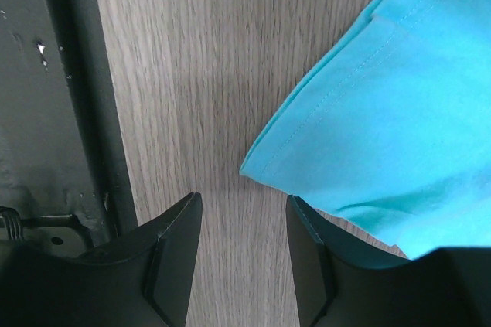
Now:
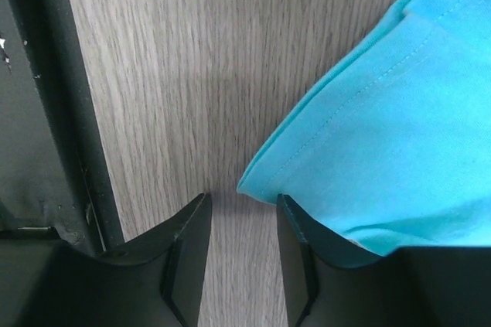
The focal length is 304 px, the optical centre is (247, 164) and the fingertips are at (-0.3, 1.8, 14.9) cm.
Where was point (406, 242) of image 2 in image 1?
[389, 217]
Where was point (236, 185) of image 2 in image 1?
[238, 170]
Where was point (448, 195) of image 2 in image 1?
[422, 173]
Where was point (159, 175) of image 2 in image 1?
[171, 163]
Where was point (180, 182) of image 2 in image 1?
[189, 168]
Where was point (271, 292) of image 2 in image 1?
[271, 273]
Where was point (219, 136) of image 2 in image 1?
[223, 125]
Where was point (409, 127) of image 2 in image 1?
[384, 113]
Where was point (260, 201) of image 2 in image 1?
[260, 183]
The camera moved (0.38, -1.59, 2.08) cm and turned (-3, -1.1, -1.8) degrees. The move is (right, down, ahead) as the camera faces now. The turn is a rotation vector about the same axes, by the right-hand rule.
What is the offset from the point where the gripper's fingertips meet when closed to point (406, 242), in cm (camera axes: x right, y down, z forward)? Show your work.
In image 1: (389, 217)
Lens distortion: small
With the camera's turn undone = (389, 217) rotated by (3, 1.1, 1.8) degrees = (393, 206)
Disparity in y = 206 - 242 = -36 px
Pixels from centre = 206 - 164 = 42 px
Depth = (focal length × move down - pixels from centre × move ahead) / disparity = (304 × (-1.59) - 42 × 2.08) / (-36) = (-483.36 - 87.36) / (-36) = -570.72 / (-36) = 15.9 cm
Right of the camera = (x - centre x) × depth / focal length = (406 - 247) × 15.9 / 304 = 8.3 cm
Down from the camera = (y - centre y) × depth / focal length = (242 - 164) × 15.9 / 304 = 4.1 cm
Offset = (right, down, depth) - fingertips = (8.3, 4.1, 15.9) - (-0.3, 1.8, 14.9) = (8.6, 2.3, 1.0) cm
Between the fingers? no
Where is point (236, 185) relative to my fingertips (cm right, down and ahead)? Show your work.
In image 1: (238, 170)
Lens distortion: small
With the camera's turn undone = (238, 170) rotated by (3, 1.1, 1.8) degrees = (244, 154)
Disparity in y = 154 - 185 = -31 px
Pixels from centre = 154 - 164 = -10 px
Depth = (focal length × move down - pixels from centre × move ahead) / disparity = (304 × (-1.59) - (-10) × 2.08) / (-31) = (-483.36 - (-20.8)) / (-31) = -462.56 / (-31) = 14.9 cm
Right of the camera = (x - centre x) × depth / focal length = (236 - 247) × 14.9 / 304 = -0.5 cm
Down from the camera = (y - centre y) × depth / focal length = (185 - 164) × 14.9 / 304 = 1.0 cm
Offset = (right, down, depth) - fingertips = (-0.5, 1.0, 14.9) - (-0.3, 1.8, 14.9) = (-0.2, -0.8, 0.0) cm
Between the fingers? maybe
